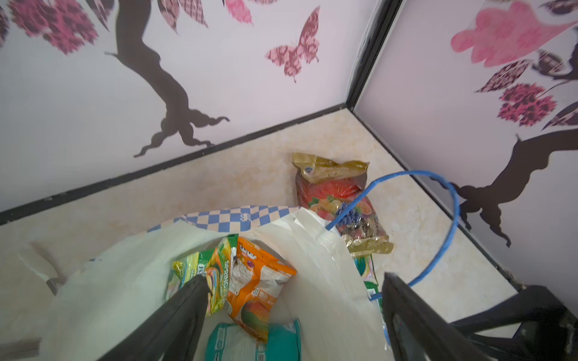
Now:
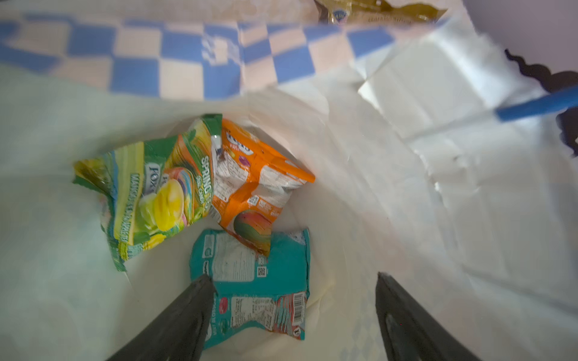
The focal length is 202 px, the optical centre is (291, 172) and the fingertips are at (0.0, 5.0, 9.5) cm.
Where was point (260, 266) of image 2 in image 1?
[260, 353]
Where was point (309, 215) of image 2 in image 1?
[297, 306]
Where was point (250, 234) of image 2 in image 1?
[252, 321]
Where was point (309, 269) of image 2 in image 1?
[300, 357]
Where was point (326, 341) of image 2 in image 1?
out of view
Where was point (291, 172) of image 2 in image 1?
[281, 268]
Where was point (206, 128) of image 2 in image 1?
[229, 242]
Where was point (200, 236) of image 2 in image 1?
[214, 329]
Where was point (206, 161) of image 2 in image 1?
[227, 264]
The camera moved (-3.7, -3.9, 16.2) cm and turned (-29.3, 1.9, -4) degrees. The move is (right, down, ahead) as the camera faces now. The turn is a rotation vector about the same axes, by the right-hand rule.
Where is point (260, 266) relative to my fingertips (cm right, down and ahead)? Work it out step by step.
Match in image 1: (260, 353)
Lens distortion: small, but non-square pixels can throw off triangulation
Estimated depth: about 26.9 cm
Right of the camera: about -4.1 cm
Down from the camera: about 11.7 cm
From the fingertips = (right, down, depth) - fingertips = (-4.1, 11.7, 26.9) - (0.0, 5.0, 9.5) = (-4.1, 6.7, 17.4) cm
Between the fingers? no
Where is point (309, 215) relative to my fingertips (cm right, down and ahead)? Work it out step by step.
Match in image 1: (297, 306)
Lens distortion: small, but non-square pixels can throw off triangulation
Estimated depth: about 29.5 cm
Right of the camera: about 2.6 cm
Down from the camera: about 5.9 cm
From the fingertips = (right, down, depth) - fingertips = (2.6, 5.9, 29.5) - (0.0, 5.0, 9.5) = (2.6, 0.9, 20.0) cm
Between the fingers? no
